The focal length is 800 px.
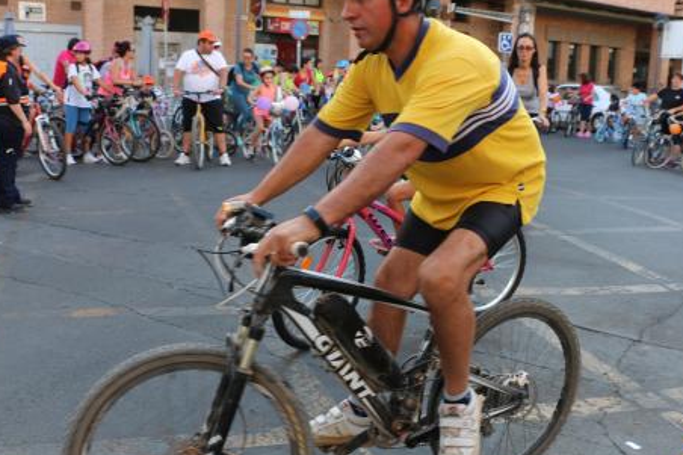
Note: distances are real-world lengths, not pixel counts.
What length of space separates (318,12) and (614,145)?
47.2 ft

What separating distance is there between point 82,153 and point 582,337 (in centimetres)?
953

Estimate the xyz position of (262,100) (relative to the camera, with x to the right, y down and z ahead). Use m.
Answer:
(-1.37, -2.19, 13.81)

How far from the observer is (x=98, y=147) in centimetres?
1250

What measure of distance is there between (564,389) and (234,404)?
5.17 feet

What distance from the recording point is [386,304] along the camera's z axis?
2.91 metres

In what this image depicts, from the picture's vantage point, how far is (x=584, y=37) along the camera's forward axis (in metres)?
39.3

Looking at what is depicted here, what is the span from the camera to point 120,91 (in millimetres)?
12842

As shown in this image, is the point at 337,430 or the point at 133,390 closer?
the point at 133,390

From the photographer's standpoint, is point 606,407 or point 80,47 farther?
point 80,47

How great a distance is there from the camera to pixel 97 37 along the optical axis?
27262 millimetres

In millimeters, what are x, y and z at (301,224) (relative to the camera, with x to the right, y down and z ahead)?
(-117, -9, 2324)

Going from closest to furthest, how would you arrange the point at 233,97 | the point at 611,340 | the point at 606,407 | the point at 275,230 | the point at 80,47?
the point at 275,230
the point at 606,407
the point at 611,340
the point at 80,47
the point at 233,97

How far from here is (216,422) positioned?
95.5 inches

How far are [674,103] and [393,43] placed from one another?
49.9ft

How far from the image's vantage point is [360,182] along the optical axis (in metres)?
2.43

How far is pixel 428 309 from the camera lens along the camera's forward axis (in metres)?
2.72

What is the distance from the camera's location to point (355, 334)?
2697 millimetres

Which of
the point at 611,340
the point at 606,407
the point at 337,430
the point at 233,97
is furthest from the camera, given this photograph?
the point at 233,97

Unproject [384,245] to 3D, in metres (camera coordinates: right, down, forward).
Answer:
(0.30, 0.13, 5.49)

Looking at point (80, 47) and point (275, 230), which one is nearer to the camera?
point (275, 230)

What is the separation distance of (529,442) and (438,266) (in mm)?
1127

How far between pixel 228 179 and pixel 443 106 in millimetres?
9185
